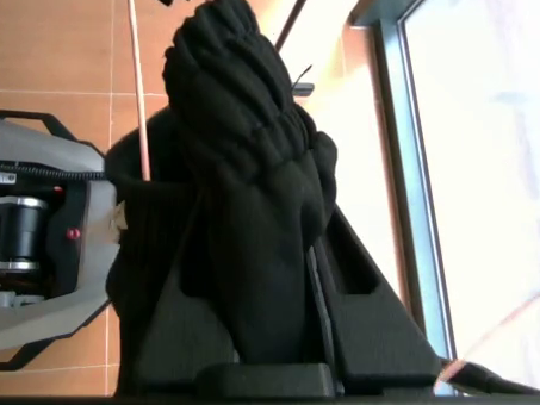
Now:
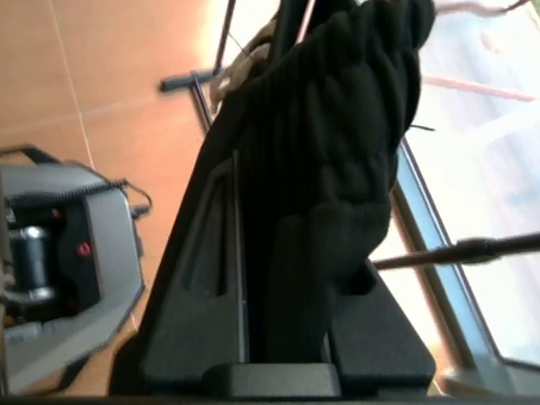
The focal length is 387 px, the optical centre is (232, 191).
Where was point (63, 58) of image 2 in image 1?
[111, 35]
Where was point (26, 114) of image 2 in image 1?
[60, 81]
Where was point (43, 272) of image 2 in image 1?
[30, 244]
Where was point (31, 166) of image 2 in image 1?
[47, 136]
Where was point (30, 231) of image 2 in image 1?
[27, 201]
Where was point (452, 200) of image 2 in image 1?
[465, 280]
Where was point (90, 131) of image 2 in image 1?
[116, 113]
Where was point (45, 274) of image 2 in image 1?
[31, 247]
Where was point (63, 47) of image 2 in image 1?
[114, 23]
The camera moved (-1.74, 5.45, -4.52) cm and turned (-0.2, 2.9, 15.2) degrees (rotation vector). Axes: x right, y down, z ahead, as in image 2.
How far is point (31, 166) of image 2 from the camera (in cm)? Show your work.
Same point in image 1: (47, 136)
Lens distortion: small
With the camera's turn undone = (47, 136) rotated by (0.2, -2.9, -15.2) degrees = (14, 188)
Parallax in y = 188 − 166 = 22 px
Pixels from centre = 188 − 191 = -3 px
Depth = (focal length × move down − pixels from centre × move ahead) ÷ parallax = (387 × 5.45 − (-3) × (-4.52)) ÷ 22 = (2109.15 − 13.56) ÷ 22 = 2095.59 ÷ 22 = 95.3 cm
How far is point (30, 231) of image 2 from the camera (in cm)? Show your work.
Same point in image 1: (27, 201)
Lens distortion: small
With the camera's turn undone = (27, 201) rotated by (0.2, -2.9, -15.2) degrees = (12, 257)
Parallax in y = 257 − 231 = 26 px
Pixels from centre = 257 − 191 = 66 px
Depth = (focal length × move down − pixels from centre × move ahead) ÷ parallax = (387 × 5.45 − 66 × (-4.52)) ÷ 26 = (2109.15 − (-298.32)) ÷ 26 = 2407.47 ÷ 26 = 92.6 cm
